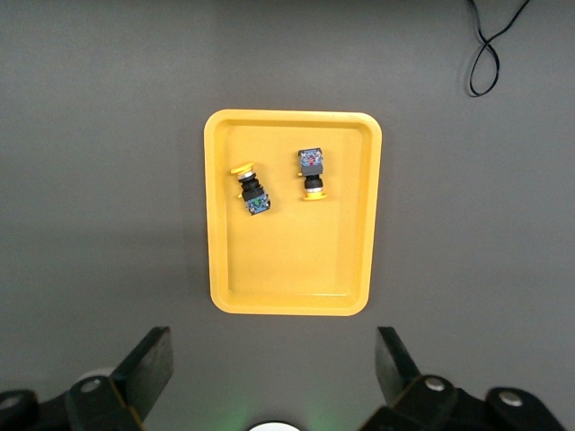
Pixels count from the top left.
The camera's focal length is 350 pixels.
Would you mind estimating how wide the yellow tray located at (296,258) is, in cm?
26.5cm
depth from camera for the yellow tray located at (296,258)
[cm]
59.5cm
